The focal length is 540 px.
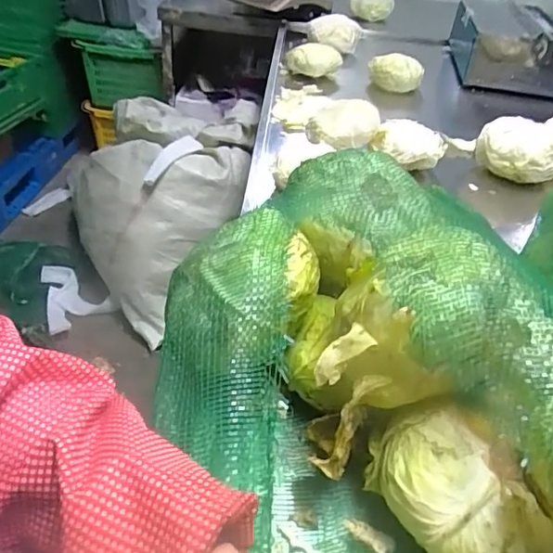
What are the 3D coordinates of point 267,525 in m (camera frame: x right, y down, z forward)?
(-0.007, 0.191, 0.416)

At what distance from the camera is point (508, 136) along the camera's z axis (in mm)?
1046

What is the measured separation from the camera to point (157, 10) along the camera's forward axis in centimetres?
185.5

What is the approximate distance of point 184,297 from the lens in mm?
562

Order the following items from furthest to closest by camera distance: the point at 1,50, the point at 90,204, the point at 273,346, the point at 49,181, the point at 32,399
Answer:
the point at 49,181 > the point at 1,50 > the point at 90,204 > the point at 273,346 > the point at 32,399

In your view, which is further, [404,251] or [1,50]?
[1,50]

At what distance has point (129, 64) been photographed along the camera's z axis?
2.106 meters

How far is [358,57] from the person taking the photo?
1631 mm

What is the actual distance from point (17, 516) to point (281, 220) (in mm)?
379

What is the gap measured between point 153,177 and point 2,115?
2.359ft

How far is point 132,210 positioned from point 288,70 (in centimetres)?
61.1

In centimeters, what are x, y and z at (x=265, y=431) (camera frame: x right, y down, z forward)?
(-0.9, 13.1, 45.6)

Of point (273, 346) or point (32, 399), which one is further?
point (273, 346)

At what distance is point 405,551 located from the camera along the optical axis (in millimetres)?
506

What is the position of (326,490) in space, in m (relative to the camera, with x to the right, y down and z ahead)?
(0.052, 0.224, 0.566)

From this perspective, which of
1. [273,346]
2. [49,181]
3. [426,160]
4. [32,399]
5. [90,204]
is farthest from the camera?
[49,181]

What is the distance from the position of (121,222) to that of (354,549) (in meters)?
1.347

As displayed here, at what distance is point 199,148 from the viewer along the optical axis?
5.481ft

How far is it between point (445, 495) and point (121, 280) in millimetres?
1389

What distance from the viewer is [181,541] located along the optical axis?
252 millimetres

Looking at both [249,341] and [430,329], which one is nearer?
[430,329]

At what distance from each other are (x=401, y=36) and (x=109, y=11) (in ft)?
3.608

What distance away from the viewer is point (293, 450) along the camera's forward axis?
60.4 cm
